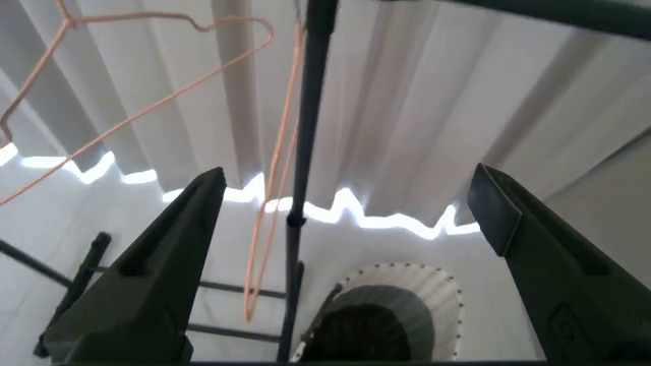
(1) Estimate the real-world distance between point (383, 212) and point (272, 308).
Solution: Around 21.8 inches.
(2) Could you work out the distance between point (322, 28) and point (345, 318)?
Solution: Around 38.5 inches.
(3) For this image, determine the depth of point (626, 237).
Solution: Around 37.5 inches.
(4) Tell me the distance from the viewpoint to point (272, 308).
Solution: Around 44.4 inches.
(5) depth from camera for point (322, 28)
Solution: Around 9.9 inches.
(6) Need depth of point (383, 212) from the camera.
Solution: Around 51.7 inches.
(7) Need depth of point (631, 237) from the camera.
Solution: Around 36.9 inches.
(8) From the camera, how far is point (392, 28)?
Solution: Around 28.0 inches.
